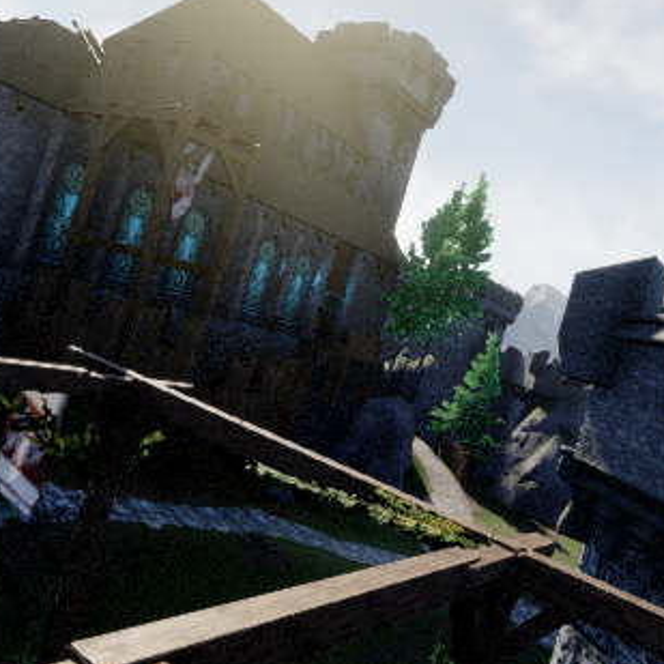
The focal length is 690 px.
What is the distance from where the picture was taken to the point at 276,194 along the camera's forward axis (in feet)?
111

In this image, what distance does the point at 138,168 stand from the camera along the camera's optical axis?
27.4 meters

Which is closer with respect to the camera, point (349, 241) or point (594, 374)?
point (594, 374)

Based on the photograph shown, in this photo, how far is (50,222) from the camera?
2519 cm

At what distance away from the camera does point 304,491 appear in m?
32.9

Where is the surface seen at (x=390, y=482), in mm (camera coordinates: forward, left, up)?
(39768, -3344, -8495)

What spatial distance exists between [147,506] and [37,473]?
10592 millimetres

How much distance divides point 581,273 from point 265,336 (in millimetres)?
24708

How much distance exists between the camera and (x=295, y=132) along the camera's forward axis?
37.8 m

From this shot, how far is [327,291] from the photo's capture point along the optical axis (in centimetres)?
3885

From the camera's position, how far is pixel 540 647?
25870mm

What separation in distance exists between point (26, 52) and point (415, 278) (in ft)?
76.8

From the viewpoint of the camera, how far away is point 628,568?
10.5m

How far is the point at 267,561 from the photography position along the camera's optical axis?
70.7 feet

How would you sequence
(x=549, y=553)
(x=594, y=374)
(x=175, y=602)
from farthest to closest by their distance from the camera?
(x=175, y=602) > (x=594, y=374) > (x=549, y=553)

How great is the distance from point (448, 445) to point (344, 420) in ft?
53.7

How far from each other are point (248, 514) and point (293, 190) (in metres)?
17.6

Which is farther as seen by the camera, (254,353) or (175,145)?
(254,353)

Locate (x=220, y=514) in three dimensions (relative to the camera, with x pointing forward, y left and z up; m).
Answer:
(22.89, 3.64, -5.91)

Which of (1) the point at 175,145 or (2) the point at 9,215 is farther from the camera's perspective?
(2) the point at 9,215

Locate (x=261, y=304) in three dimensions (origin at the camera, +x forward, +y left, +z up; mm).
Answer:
(35050, 3593, 1519)

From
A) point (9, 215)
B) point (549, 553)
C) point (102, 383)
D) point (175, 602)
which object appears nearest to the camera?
point (549, 553)

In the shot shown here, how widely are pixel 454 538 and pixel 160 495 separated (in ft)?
53.7
